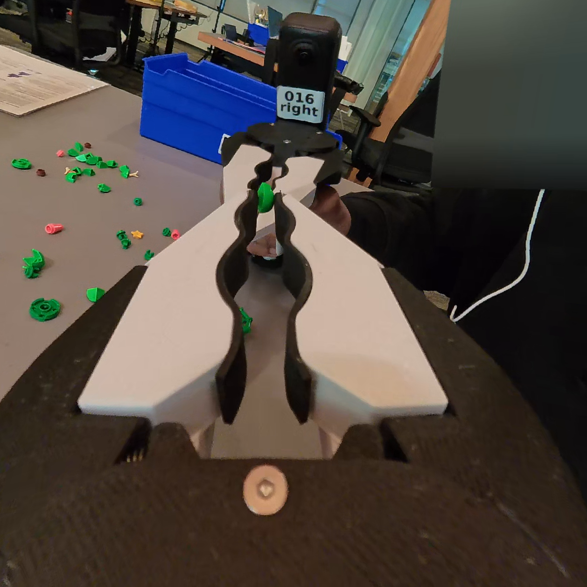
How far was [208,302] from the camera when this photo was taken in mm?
86

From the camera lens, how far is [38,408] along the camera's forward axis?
2.57 inches

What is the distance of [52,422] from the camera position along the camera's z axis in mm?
64

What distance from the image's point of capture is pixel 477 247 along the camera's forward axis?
41.1cm

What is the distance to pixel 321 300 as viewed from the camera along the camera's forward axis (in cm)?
8.8

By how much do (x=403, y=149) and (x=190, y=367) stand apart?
6.512 ft

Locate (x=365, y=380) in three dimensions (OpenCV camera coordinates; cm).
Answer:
(1.3, 1.5, 7.3)

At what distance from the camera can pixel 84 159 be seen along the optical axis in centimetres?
37.8

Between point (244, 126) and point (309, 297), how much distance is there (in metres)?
0.460

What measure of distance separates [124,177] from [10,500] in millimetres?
397

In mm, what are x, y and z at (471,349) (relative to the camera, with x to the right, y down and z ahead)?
(35, 10, 80)

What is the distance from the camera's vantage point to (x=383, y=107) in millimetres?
2604

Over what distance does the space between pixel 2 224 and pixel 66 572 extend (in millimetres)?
306

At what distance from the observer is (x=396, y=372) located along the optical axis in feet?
0.245

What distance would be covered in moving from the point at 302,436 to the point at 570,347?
17.8 cm

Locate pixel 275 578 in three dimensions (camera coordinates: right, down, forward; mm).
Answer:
(-2, 31, 49)

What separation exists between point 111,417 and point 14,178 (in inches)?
14.02

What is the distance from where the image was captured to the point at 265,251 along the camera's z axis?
0.318m
